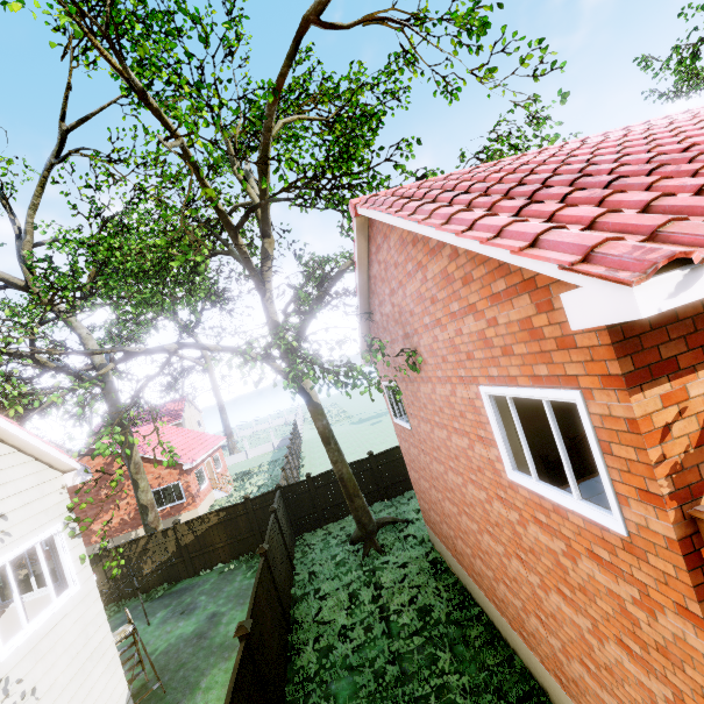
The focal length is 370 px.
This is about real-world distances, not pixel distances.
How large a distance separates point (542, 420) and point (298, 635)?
28.3ft

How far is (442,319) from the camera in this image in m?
6.02

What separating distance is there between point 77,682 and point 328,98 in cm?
1619

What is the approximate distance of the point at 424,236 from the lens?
227 inches

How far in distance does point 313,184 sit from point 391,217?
5.84 metres

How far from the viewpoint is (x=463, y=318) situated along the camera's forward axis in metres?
5.30

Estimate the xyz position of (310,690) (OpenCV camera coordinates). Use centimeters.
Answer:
(-95, 767, 825)

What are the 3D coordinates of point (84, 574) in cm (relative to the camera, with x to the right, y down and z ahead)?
(-566, 471, 767)

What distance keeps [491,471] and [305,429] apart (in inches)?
1836

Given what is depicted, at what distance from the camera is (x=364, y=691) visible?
25.6 feet

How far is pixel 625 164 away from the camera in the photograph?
4803 mm

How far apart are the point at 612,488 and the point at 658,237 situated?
2191mm

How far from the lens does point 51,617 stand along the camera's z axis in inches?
258

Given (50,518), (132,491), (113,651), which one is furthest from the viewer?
(132,491)

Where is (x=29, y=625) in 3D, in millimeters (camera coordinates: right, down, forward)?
(-5478, 4651, 6119)

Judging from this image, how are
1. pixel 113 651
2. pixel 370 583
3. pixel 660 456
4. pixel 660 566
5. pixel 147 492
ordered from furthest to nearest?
pixel 147 492 > pixel 370 583 > pixel 113 651 > pixel 660 566 > pixel 660 456

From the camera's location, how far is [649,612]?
3.48 metres

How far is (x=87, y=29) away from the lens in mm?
6868

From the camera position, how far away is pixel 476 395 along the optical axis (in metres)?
5.66

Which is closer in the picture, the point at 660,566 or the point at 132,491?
the point at 660,566

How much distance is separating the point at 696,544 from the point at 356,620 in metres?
9.46

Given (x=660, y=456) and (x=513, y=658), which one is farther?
(x=513, y=658)
